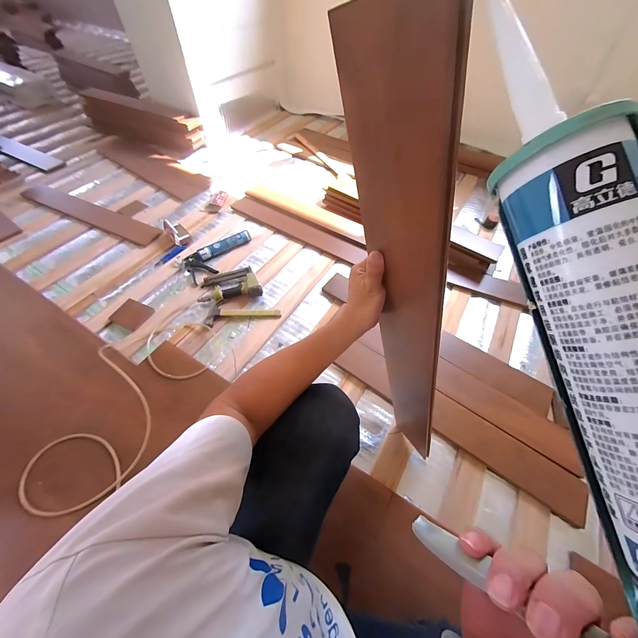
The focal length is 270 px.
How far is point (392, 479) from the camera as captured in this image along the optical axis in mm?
816

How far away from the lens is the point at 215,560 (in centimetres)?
20.7

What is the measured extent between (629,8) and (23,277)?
3.261m

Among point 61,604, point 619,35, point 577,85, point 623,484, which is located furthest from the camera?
point 577,85

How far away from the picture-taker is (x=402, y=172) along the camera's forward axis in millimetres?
239

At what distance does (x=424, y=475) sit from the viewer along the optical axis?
2.698 ft

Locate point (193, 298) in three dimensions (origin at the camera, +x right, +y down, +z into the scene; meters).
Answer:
(-0.553, -0.092, 1.184)

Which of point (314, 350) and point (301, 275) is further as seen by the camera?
point (301, 275)

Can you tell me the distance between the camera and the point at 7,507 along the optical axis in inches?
30.45

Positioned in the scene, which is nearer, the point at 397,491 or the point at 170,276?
the point at 397,491

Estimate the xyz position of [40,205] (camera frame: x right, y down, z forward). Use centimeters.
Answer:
(-164.9, -67.3, 159.1)

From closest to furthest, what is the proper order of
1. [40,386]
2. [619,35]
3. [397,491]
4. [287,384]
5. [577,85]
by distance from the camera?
[287,384]
[397,491]
[40,386]
[619,35]
[577,85]

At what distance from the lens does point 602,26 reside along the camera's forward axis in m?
1.429

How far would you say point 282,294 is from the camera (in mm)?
1214

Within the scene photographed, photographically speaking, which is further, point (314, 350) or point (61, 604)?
point (314, 350)

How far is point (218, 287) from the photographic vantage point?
1162mm

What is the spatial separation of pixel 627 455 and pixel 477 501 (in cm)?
90.6

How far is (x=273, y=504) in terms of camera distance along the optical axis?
0.409 metres

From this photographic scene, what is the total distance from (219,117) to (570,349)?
2.619 meters

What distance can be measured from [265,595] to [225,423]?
0.559ft

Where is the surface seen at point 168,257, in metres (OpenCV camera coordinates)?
(-0.740, -0.302, 1.325)

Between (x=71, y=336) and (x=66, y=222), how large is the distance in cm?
78.9

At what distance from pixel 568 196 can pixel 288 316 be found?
1.051m
